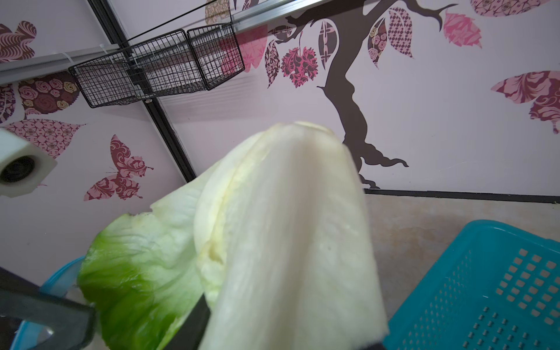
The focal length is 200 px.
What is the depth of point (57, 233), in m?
0.452
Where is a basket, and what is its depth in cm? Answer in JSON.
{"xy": [181, 62], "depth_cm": 52.0}
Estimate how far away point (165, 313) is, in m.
0.115
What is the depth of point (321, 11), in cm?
38.4
